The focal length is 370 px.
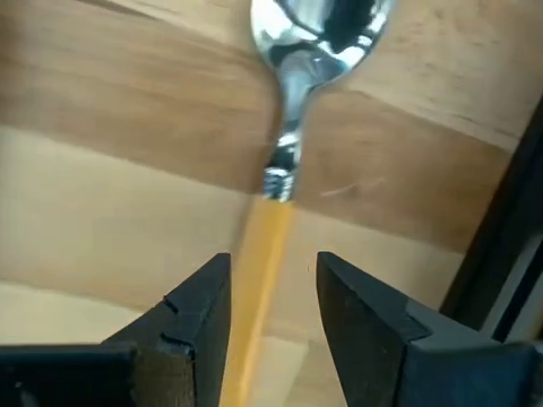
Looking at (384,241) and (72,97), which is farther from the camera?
(384,241)

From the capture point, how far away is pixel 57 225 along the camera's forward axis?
4.76 inches

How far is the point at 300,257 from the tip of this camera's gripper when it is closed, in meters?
0.04

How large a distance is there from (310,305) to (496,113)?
0.10 m

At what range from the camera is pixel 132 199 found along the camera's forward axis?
12.5 cm

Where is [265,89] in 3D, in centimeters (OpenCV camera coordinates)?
(-0.2, -3.8, 12.4)

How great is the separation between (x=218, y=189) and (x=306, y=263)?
0.05 metres

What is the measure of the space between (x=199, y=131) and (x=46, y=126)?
49 mm

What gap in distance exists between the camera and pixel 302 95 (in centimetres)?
12.4

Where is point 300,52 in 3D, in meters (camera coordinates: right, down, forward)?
(0.009, -0.048, 0.119)

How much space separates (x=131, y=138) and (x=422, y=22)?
10.7 centimetres

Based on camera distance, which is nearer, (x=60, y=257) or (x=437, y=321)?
(x=437, y=321)

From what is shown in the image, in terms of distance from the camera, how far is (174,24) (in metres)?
0.11

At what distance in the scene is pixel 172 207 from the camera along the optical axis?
0.13 meters

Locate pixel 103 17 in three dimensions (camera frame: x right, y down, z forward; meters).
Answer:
(-0.051, -0.056, 0.106)

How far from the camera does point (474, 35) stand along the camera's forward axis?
0.14 metres

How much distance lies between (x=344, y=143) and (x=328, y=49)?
0.109ft

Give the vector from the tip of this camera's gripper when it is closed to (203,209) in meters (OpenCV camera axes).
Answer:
(-0.027, -0.017, 0.022)

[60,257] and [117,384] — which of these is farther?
[60,257]

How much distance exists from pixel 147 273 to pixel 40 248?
0.04m

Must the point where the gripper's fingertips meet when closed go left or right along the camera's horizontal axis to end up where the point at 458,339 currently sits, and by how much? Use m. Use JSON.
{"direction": "right", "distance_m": 0.028}

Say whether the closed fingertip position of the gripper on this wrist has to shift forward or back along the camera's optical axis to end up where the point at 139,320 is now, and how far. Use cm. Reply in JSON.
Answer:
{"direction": "back", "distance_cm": 4.6}

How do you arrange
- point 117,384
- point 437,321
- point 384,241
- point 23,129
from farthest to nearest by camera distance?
point 384,241 → point 23,129 → point 437,321 → point 117,384

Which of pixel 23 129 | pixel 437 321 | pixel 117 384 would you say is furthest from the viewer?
pixel 23 129

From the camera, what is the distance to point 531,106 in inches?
5.89

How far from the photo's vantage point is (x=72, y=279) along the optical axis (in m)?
0.13

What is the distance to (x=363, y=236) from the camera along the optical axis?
150 mm
